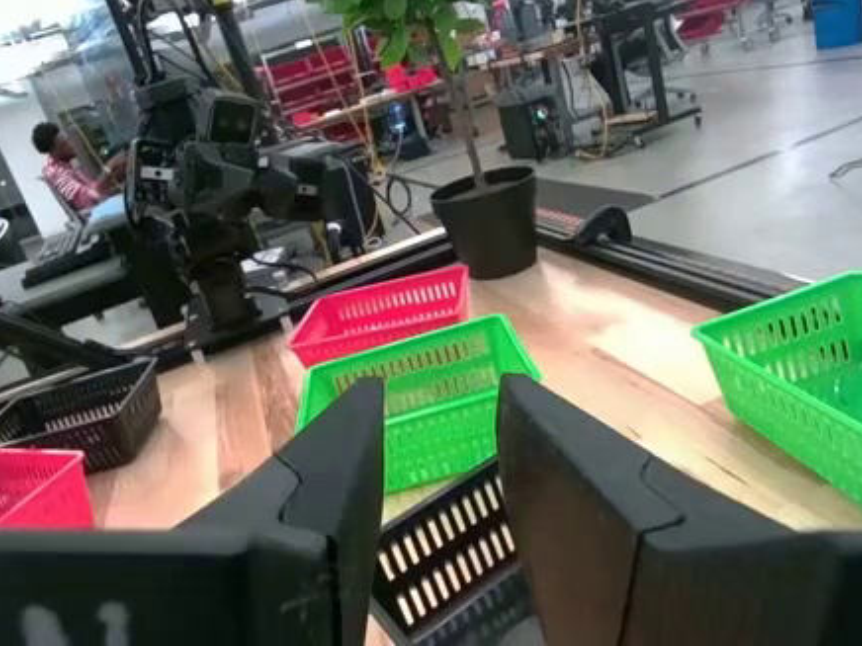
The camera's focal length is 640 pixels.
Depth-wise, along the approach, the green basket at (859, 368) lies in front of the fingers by 23.5 cm.
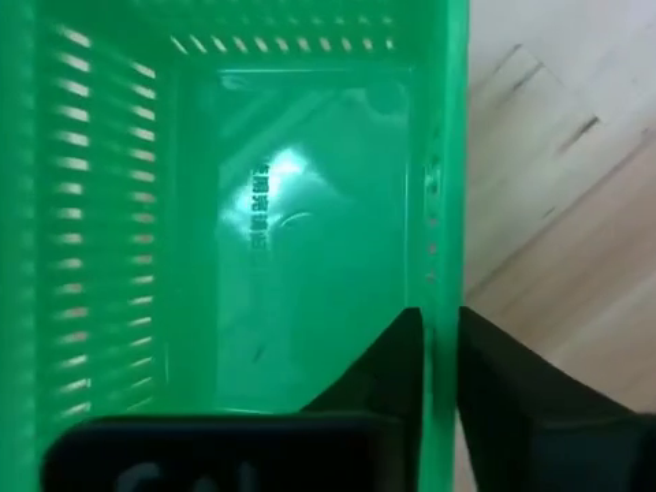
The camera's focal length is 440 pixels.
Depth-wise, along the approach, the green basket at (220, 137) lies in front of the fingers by 7.9 cm.
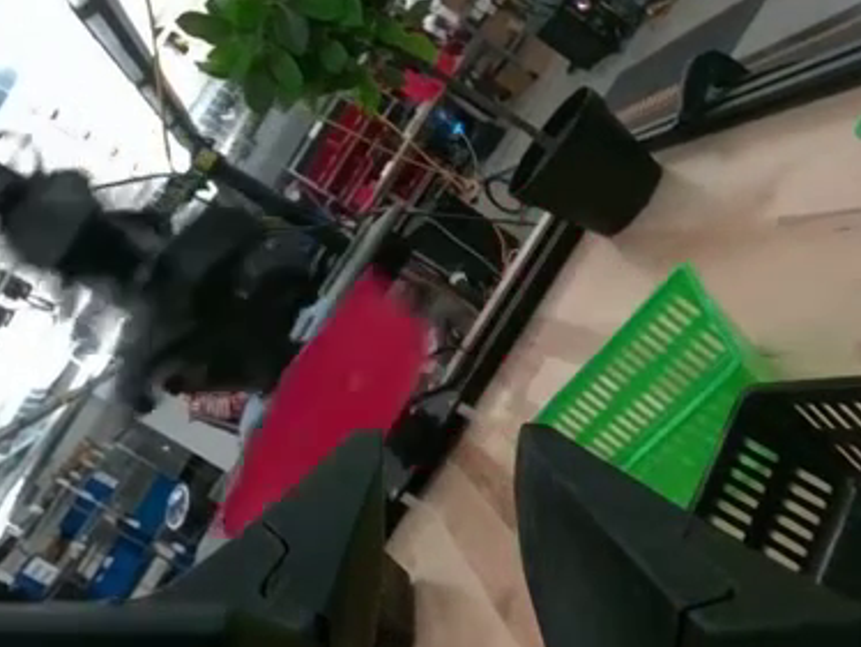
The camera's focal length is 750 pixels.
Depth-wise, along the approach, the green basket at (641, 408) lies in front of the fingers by 27.8 cm.
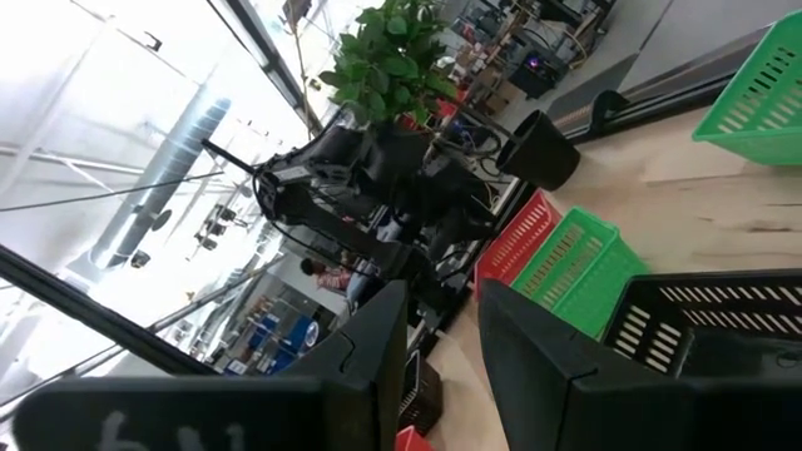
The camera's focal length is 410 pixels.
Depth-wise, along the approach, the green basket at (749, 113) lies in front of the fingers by 23.1 cm.
